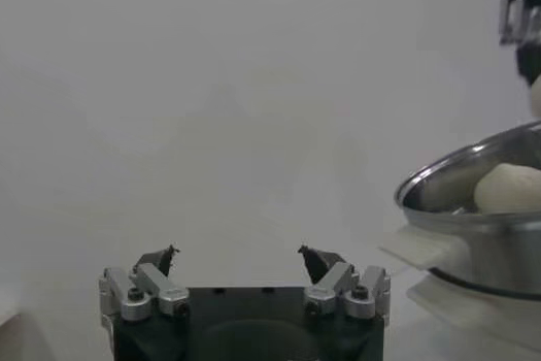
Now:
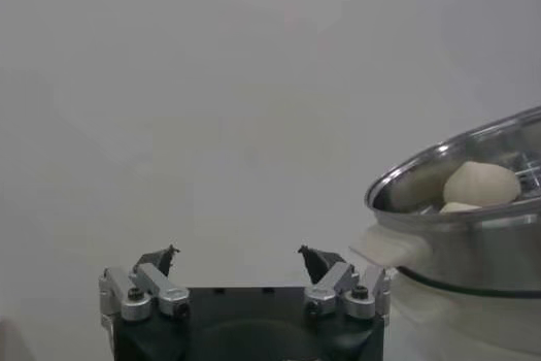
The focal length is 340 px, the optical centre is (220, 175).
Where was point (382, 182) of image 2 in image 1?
[412, 181]
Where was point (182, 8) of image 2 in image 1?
[207, 4]
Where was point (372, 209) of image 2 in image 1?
[402, 209]
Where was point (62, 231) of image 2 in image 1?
[81, 225]
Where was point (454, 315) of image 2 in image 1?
[492, 319]
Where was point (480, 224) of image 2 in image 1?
[526, 224]
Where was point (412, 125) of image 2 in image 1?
[438, 126]
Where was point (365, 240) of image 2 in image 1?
[396, 240]
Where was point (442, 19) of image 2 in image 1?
[472, 18]
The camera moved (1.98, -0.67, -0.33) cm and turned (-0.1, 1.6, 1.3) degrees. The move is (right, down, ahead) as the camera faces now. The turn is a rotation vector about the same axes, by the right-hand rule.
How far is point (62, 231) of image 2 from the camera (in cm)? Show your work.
Same point in image 1: (81, 225)
Lens distortion: small
Without the rotation = (81, 225) rotated by (0.1, -1.6, -1.3) degrees = (71, 228)
Parallax in x = 71 - 62 = 9 px, too small to triangulate
Depth by eye ≈ 64.4 cm
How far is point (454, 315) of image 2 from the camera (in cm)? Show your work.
Same point in image 1: (492, 319)
Lens distortion: small
Without the rotation = (492, 319) rotated by (0.1, -1.6, -1.3) degrees = (480, 309)
Parallax in x = 480 - 454 = 26 px
Pixels from centre = 480 - 220 = 260 px
Depth = (focal length · move right - pixels from centre · move ahead) / parallax = (340 · 1.98 - 260 · (-0.33)) / 26 = (673.2 - (-85.8)) / 26 = 759 / 26 = 29.2 cm
